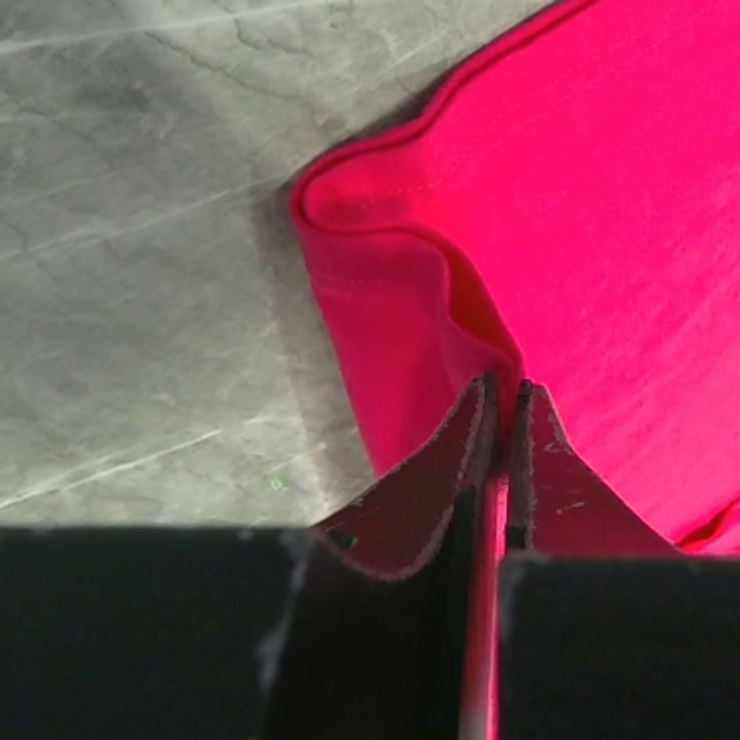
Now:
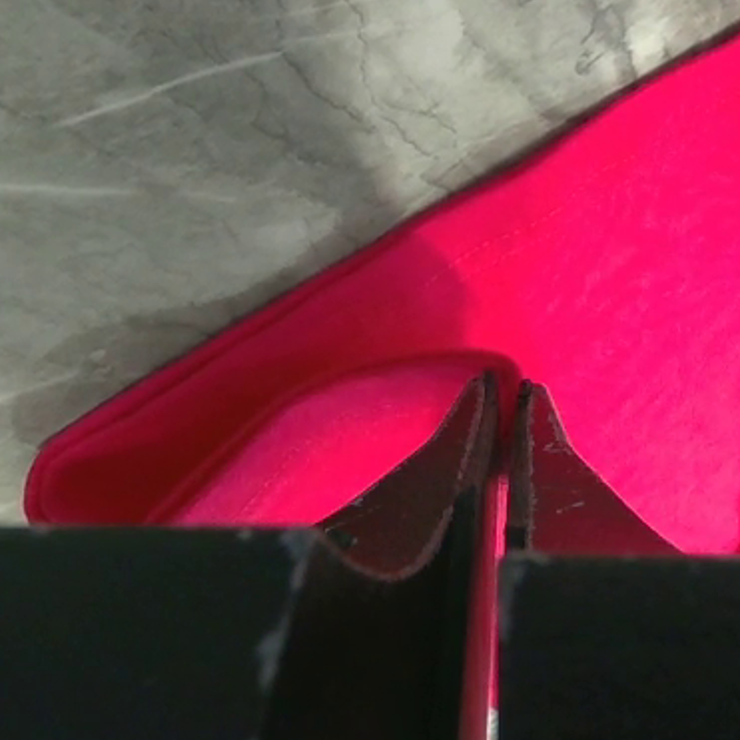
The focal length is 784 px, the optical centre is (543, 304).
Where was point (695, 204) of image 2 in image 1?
out of view
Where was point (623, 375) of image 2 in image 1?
out of view
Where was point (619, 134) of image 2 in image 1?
out of view
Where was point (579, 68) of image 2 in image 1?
out of view
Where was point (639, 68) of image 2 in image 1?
out of view
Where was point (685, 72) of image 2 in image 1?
out of view
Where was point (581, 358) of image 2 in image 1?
out of view
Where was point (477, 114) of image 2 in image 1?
out of view
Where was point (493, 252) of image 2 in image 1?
out of view
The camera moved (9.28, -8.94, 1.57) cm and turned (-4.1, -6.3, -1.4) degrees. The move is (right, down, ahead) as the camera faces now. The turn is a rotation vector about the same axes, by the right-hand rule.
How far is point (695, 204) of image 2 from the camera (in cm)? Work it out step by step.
Match in image 1: out of view, so can't triangulate
Depth by eye ≈ 19.3 cm
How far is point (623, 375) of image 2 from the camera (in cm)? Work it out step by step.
Match in image 1: out of view, so can't triangulate
Depth by eye ≈ 23.8 cm
